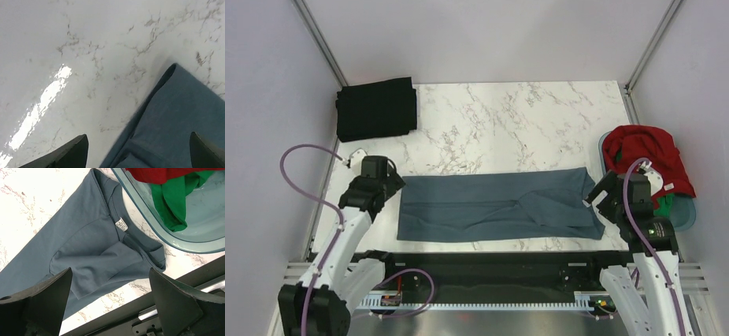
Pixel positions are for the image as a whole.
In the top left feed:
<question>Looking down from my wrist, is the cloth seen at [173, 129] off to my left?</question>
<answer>no</answer>
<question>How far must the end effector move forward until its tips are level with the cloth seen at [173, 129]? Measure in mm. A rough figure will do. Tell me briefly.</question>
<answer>Close to 68 mm.</answer>
